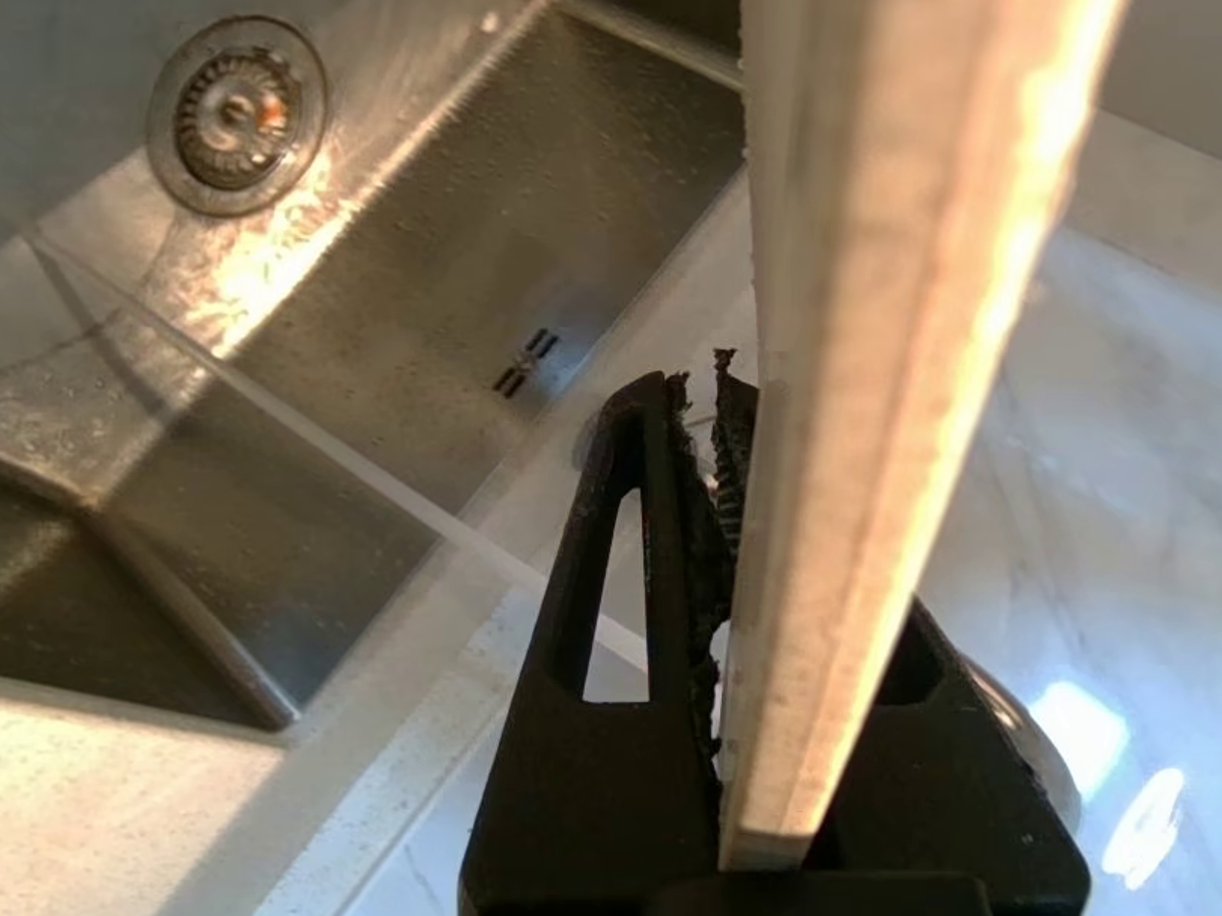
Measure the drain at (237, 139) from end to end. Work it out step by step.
True size ≈ 11.1 cm
Edges: (237, 18), (237, 214)
Size in pixels = 214 - 18 = 196 px
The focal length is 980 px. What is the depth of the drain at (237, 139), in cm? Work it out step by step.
Distance from the camera = focal length * true size / size in pixels = 980 * 11.1 / 196 = 55.5 cm
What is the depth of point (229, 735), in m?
0.471
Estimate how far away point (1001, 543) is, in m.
0.599
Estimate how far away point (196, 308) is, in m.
0.586
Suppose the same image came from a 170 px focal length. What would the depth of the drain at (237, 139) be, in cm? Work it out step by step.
Distance from the camera = focal length * true size / size in pixels = 170 * 11.1 / 196 = 9.6 cm
